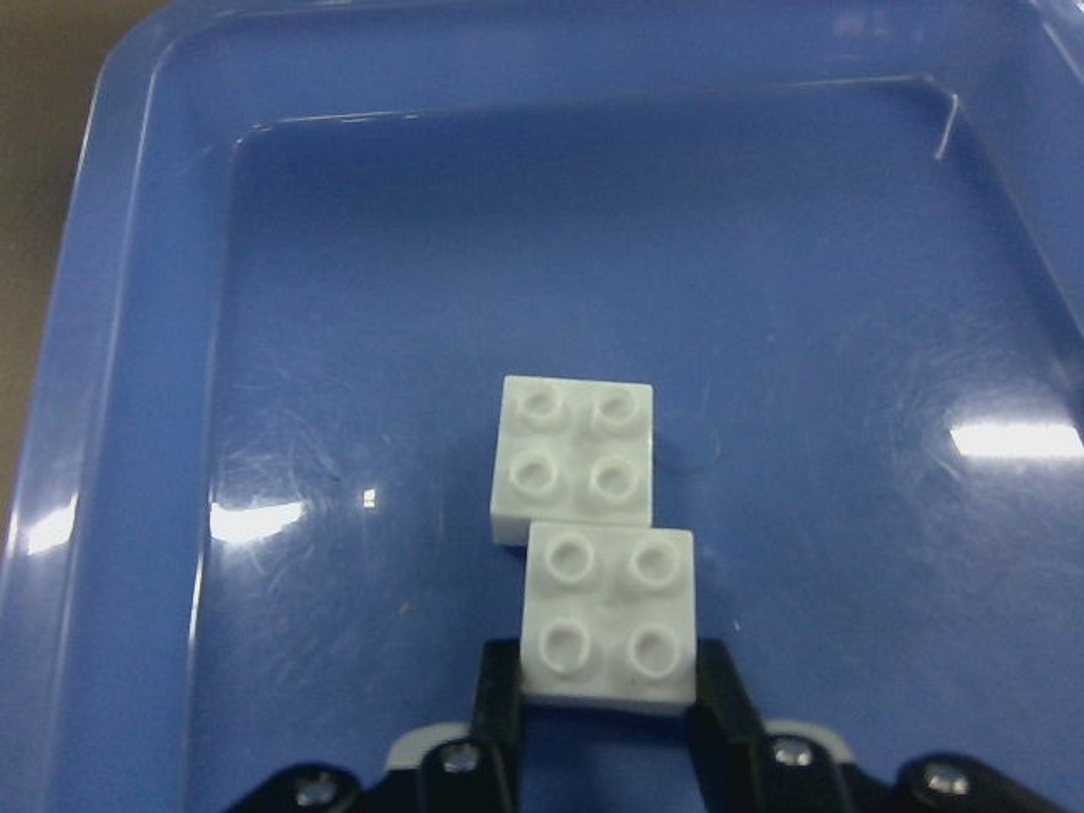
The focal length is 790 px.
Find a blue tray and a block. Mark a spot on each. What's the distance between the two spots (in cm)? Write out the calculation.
Blue tray: pixel (800, 215), depth ≈ 21.7 cm
Block: pixel (573, 439), depth ≈ 16.2 cm
Offset in the image plane ≈ 8.8 cm
Depth offset = 21.7 - 16.2 = 5.5 cm
Distance = sqrt(offset in the image plane^2 + depth offset^2) = sqrt(8.8^2 + 5.5^2) = 10.4 cm
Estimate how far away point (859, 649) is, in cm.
16.2
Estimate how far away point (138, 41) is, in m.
0.200
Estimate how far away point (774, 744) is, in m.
0.116
